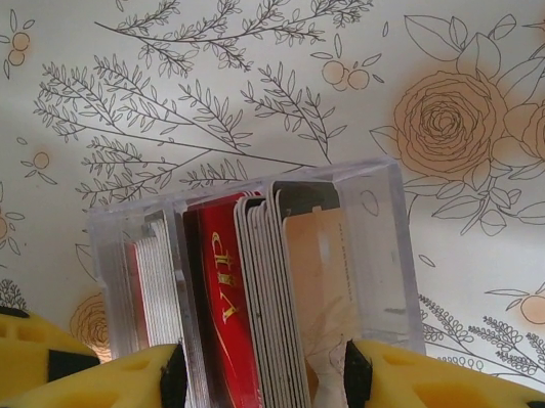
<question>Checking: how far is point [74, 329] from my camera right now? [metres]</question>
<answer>0.186</answer>
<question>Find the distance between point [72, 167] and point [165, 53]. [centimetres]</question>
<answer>6.8</answer>
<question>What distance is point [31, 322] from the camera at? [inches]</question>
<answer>6.3</answer>
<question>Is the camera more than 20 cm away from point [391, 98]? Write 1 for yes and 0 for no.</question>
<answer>0</answer>
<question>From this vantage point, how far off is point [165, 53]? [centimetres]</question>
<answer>17.6</answer>
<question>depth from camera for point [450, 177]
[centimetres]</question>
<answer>15.5</answer>
